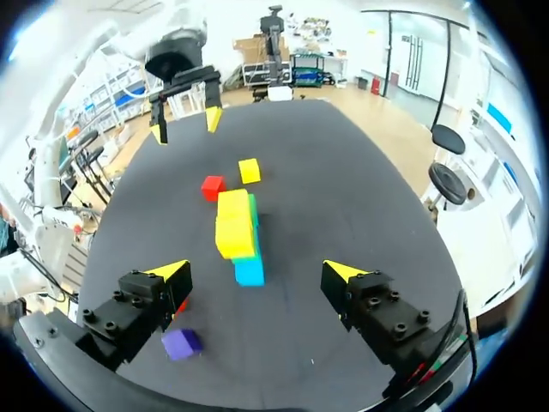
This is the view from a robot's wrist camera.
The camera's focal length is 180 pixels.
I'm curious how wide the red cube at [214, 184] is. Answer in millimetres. Looks like 40 mm.
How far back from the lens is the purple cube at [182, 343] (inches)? Around 5.1 in.
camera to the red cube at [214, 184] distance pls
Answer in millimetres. 284 mm or so.
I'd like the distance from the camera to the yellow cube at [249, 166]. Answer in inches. Roughly 12.0 in from the viewpoint.
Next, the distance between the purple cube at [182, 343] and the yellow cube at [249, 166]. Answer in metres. The distance is about 0.276 m.
